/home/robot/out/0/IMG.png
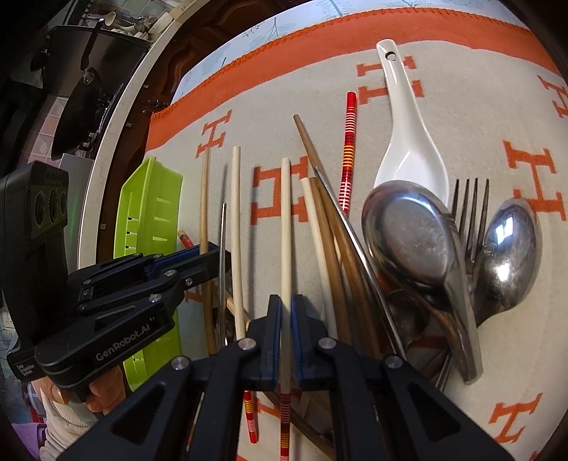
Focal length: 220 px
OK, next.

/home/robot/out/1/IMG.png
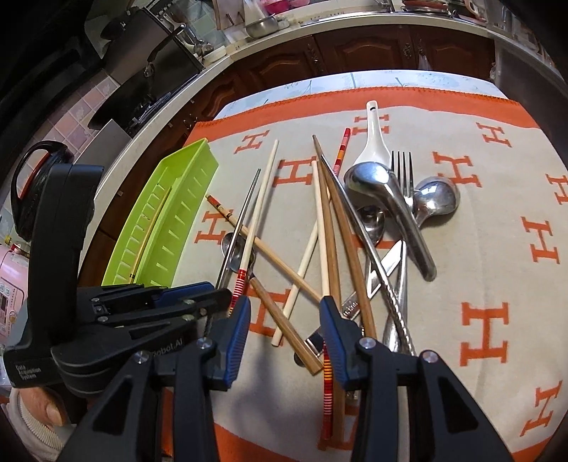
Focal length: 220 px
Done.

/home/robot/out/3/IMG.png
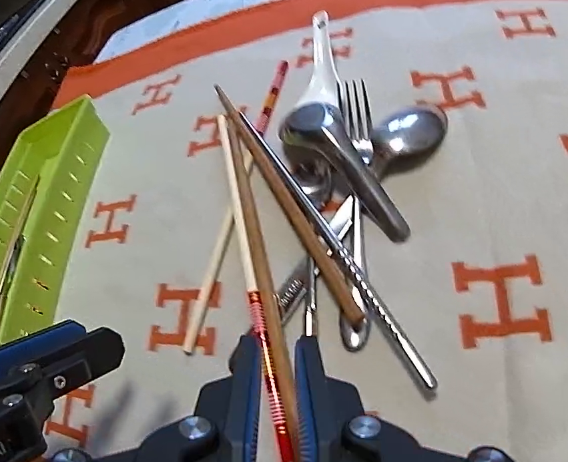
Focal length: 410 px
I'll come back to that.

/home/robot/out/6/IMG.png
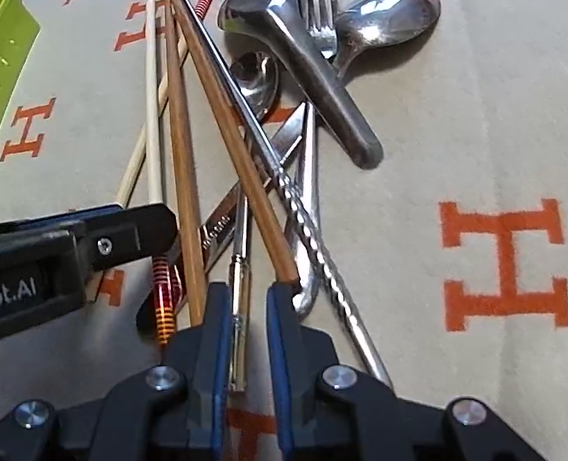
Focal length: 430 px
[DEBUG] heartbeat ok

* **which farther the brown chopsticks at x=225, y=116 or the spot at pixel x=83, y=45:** the spot at pixel x=83, y=45
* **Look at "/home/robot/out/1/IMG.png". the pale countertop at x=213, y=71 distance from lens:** 55.8 cm
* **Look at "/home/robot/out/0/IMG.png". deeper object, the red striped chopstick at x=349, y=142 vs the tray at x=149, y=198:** the tray
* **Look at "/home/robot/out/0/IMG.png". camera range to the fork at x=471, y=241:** 7.8 cm
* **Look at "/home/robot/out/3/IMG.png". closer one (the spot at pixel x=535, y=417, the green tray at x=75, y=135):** the spot at pixel x=535, y=417
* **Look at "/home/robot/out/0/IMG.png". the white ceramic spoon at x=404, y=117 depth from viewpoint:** 9.8 cm
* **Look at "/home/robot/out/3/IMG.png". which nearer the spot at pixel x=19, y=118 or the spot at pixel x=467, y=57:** the spot at pixel x=467, y=57
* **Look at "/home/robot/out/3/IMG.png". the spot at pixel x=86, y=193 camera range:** 33.3 cm
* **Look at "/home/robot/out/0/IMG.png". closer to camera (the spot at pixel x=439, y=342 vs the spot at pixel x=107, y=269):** the spot at pixel x=439, y=342
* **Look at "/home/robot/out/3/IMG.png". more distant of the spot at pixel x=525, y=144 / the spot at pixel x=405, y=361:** the spot at pixel x=525, y=144
